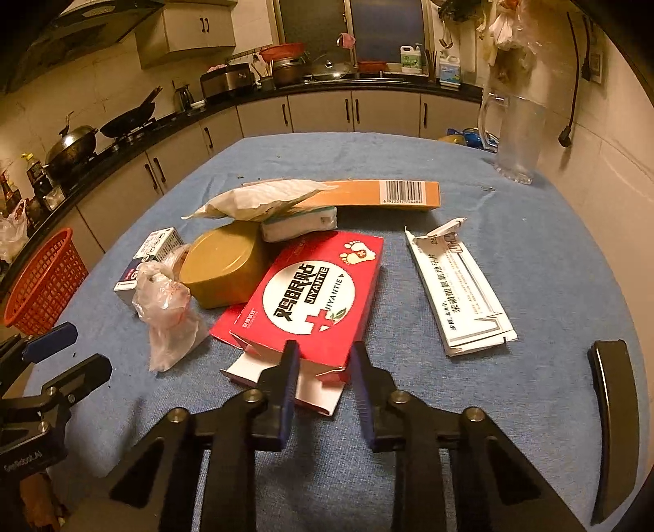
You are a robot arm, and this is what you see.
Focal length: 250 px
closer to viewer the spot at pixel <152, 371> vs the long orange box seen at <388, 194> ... spot at pixel <152, 371>
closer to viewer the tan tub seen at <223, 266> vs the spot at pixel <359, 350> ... spot at pixel <359, 350>
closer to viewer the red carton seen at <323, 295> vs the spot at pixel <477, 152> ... red carton seen at <323, 295>
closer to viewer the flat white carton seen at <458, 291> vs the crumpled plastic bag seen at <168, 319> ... crumpled plastic bag
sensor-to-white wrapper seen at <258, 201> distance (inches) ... 6.3
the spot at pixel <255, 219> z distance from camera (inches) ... 7.0
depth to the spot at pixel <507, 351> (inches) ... 5.3
